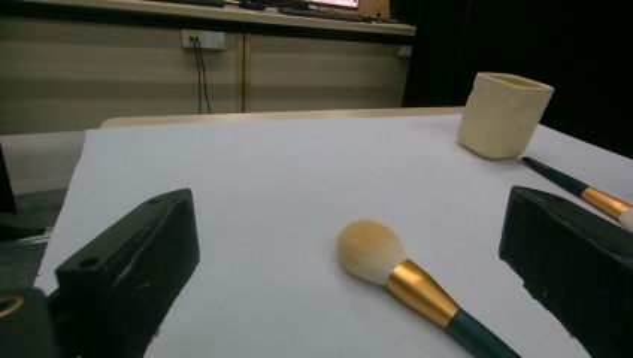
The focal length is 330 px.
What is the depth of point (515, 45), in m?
1.111
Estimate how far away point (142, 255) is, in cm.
6.7
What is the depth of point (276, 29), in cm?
115.0
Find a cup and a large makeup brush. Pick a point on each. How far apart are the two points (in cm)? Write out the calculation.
Cup: at (508, 99), depth ≈ 42.8 cm
Large makeup brush: at (372, 255), depth ≈ 23.2 cm
Difference across the image ≈ 26.9 cm
Depth difference = 42.8 − 23.2 = 19.6 cm
Straight-line distance = √(difference across the image² + depth difference²) = √(26.9² + 19.6²) = 33.3 cm
